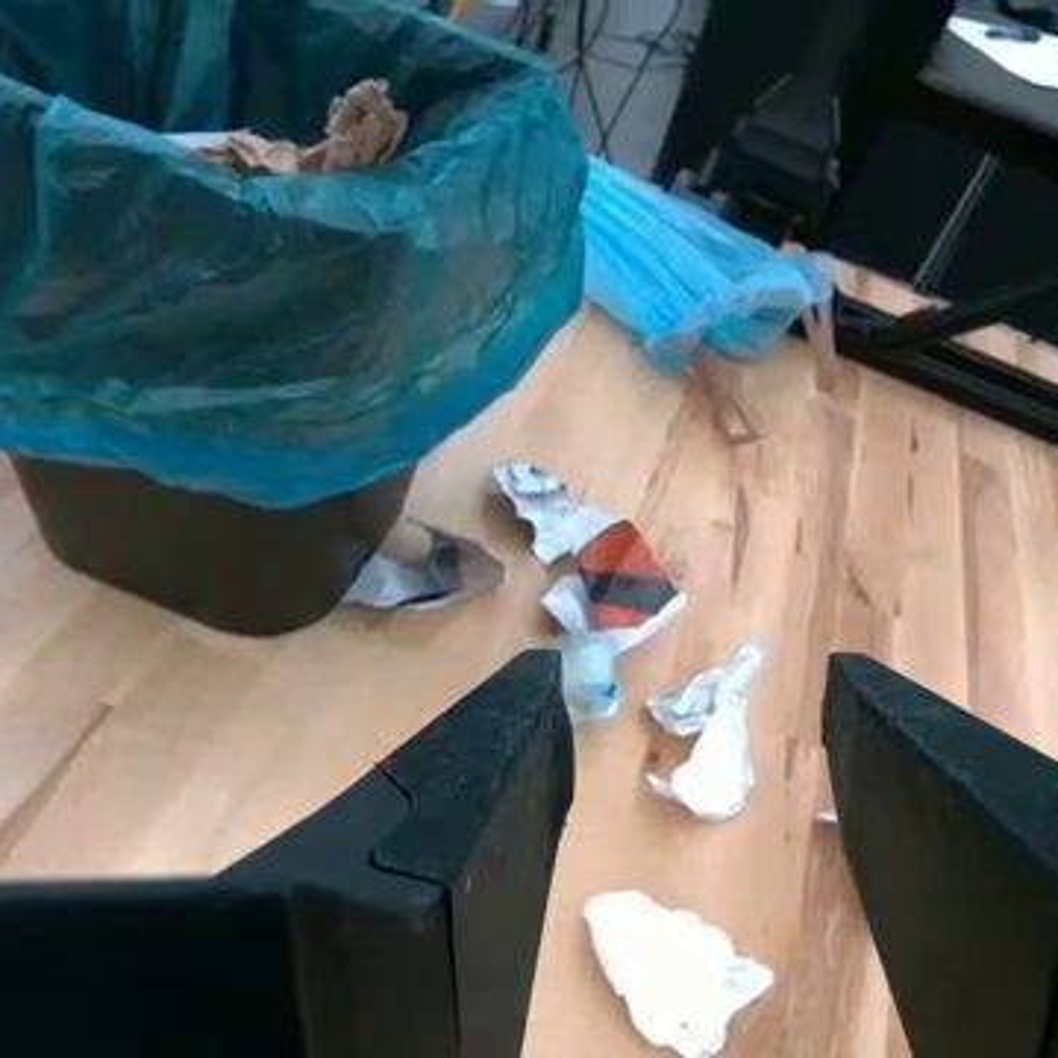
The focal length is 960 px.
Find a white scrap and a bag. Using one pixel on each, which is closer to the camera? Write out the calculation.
White scrap: pixel (677, 968), depth ≈ 38.1 cm
Bag: pixel (689, 280), depth ≈ 69.6 cm
Compare the depths: 38.1 < 69.6
Answer: white scrap
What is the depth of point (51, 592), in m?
0.43
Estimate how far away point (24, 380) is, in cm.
31.1
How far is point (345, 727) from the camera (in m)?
0.43
